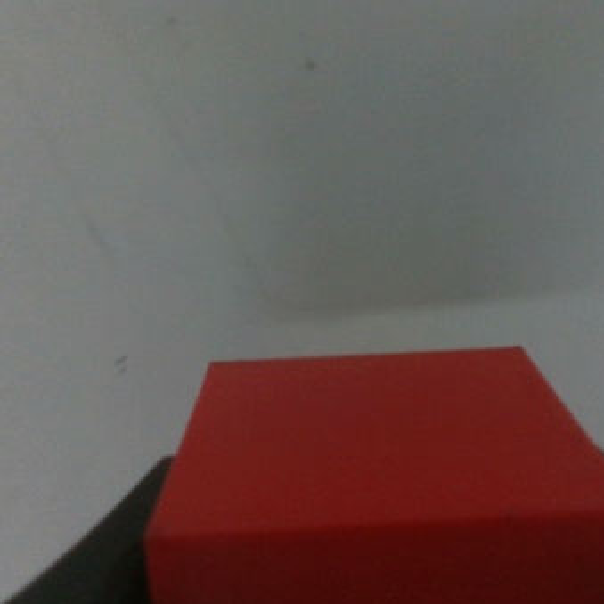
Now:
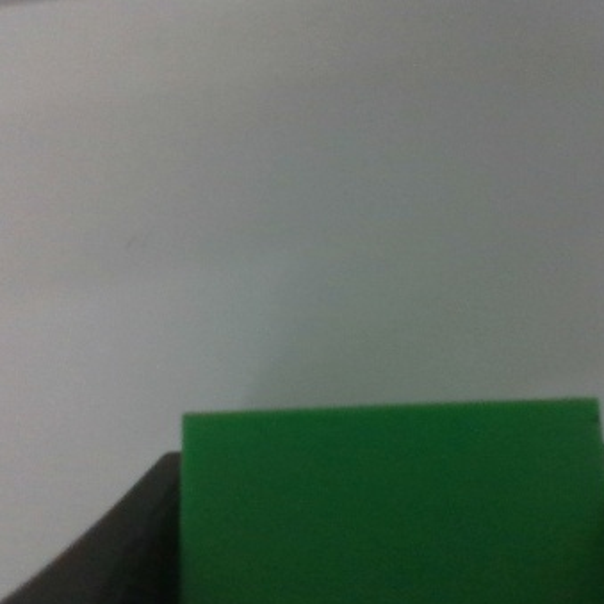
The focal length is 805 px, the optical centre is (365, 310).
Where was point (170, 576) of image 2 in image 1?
on the gripper
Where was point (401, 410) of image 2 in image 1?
moved
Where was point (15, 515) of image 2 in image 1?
out of view
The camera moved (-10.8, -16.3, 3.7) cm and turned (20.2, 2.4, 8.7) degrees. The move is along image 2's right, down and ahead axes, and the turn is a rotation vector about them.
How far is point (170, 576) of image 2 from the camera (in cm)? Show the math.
Same point in image 1: it moves with the camera, so can't triangulate
Depth by eye ≈ 9.9 cm
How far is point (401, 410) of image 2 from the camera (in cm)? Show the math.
Same point in image 1: it moved, so can't triangulate
Depth by eye ≈ 10.1 cm
